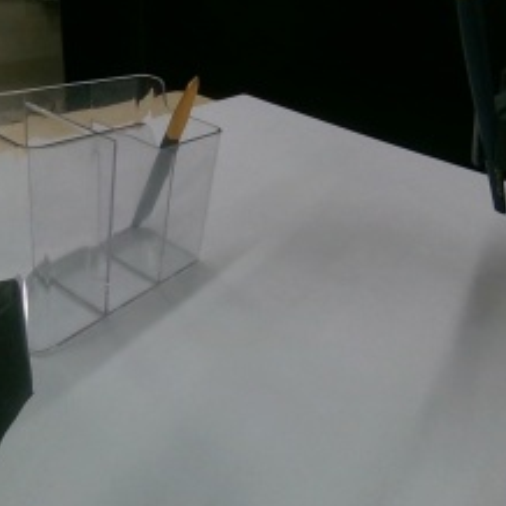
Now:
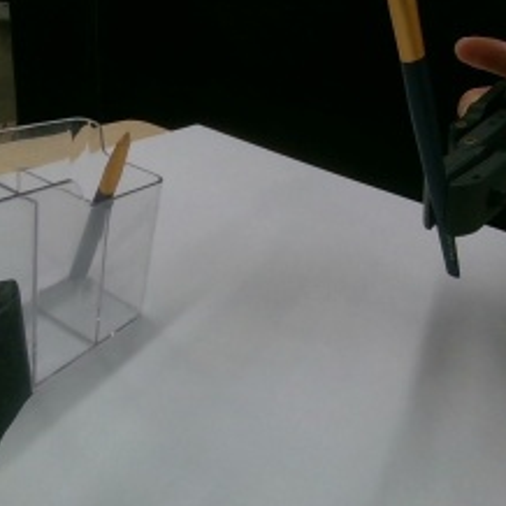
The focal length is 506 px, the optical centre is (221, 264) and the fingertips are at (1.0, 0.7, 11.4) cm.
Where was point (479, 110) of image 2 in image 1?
out of view
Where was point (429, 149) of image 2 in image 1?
[481, 84]
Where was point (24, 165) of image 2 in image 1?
[97, 120]
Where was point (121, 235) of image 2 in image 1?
[183, 183]
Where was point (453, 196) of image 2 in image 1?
[503, 130]
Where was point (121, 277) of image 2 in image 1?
[179, 227]
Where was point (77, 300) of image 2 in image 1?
[141, 246]
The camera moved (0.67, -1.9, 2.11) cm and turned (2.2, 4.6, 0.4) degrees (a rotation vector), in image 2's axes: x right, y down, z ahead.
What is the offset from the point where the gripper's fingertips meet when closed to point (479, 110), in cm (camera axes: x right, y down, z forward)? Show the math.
Same point in image 1: out of view, so can't triangulate
Depth by eye ≈ 25.1 cm
Right of the camera = (x - centre x) * depth / focal length = (479 - 221) * 25.1 / 506 = 12.8 cm
Down from the camera = (y - centre y) * depth / focal length = (110 - 264) * 25.1 / 506 = -7.6 cm
From the fingertips = (right, down, depth) - fingertips = (12.8, -7.6, 25.1) - (1.0, 0.7, 11.4) = (11.8, -8.3, 13.7) cm
Between the fingers? no
